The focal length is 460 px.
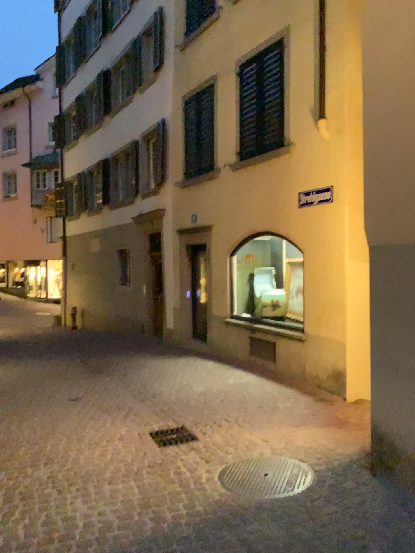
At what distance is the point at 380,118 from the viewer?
126 inches

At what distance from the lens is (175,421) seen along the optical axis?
4949mm

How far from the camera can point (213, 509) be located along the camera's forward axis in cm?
300

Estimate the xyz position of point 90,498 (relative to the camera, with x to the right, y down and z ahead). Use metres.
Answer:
(-0.80, 1.59, 3.17)

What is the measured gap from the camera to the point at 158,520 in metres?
2.87

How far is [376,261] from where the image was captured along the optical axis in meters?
3.34

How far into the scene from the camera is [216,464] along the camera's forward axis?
148 inches

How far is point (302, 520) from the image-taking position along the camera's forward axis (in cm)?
281

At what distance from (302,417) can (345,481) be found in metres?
1.57

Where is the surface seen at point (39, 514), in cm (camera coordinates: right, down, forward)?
(-109, 158, 296)

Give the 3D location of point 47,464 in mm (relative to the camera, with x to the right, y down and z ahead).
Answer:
(-1321, 1613, 3803)

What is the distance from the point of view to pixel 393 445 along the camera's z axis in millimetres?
3094

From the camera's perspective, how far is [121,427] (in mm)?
4777

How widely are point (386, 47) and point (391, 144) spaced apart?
0.64 m
